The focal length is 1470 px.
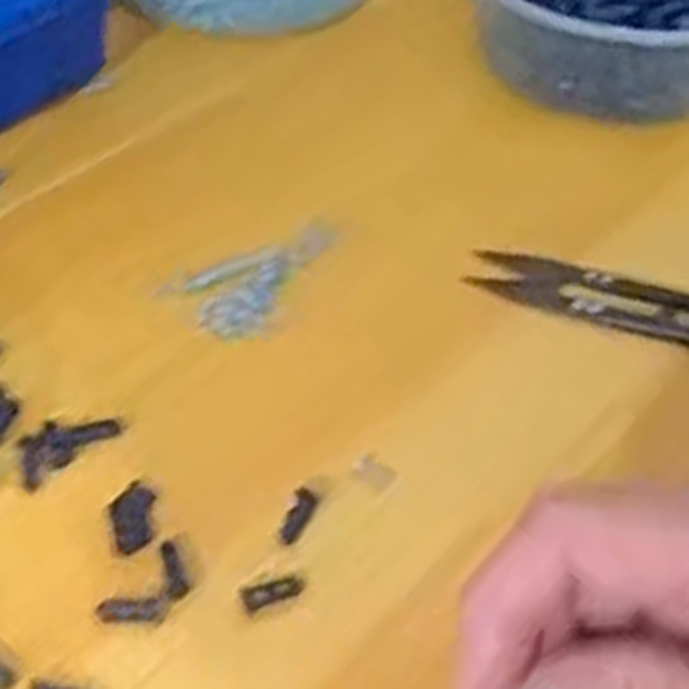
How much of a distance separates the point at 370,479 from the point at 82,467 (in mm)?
81

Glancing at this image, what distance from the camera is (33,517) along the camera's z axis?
0.41 m

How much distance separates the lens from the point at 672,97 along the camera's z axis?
21.18 inches

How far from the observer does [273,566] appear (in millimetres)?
397

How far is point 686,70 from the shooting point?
0.53 m

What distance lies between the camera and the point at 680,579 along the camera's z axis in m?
0.27

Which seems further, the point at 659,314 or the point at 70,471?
the point at 659,314

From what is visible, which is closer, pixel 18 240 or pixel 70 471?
pixel 70 471

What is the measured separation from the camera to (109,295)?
47.2 centimetres

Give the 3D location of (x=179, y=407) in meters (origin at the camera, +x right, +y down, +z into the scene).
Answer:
(-0.048, 0.018, 0.434)

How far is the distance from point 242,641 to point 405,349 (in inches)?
4.43

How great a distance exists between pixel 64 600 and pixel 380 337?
0.418 ft

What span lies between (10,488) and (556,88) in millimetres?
258

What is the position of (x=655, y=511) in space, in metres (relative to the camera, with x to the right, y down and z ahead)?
(0.056, 0.029, 0.270)

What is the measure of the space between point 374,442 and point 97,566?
0.09 metres

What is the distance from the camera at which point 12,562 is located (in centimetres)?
39.5

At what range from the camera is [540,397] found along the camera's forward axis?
0.44 metres

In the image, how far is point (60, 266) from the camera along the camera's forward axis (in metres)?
0.48

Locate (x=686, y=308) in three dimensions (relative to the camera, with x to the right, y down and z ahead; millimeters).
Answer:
(109, -12, 473)

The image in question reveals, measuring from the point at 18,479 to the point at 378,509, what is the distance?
10.1 cm
